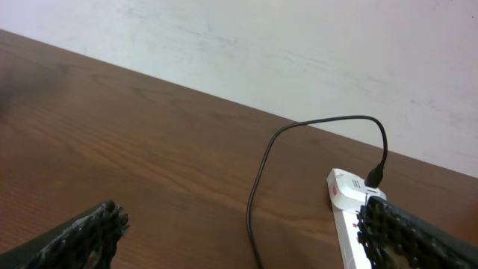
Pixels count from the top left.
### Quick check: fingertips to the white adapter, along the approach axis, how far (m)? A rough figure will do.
0.19

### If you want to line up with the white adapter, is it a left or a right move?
right

